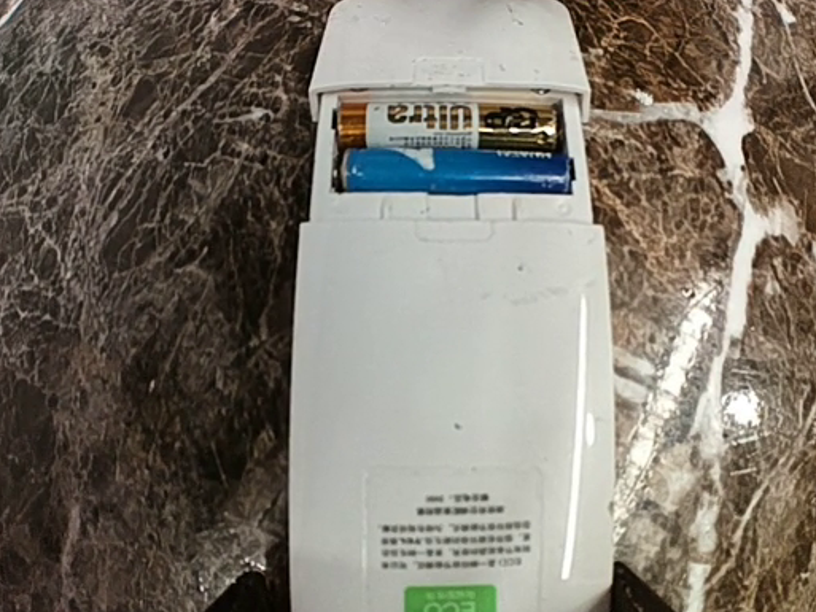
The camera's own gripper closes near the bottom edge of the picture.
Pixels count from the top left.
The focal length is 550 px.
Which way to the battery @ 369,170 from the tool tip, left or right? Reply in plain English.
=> In the photo, the battery @ 369,170 is found to the left of the gripper.
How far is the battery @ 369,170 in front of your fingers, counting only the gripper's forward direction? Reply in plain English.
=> The forward distance from the fingertips along the approach axis to the battery @ 369,170 is 0.035 meters.
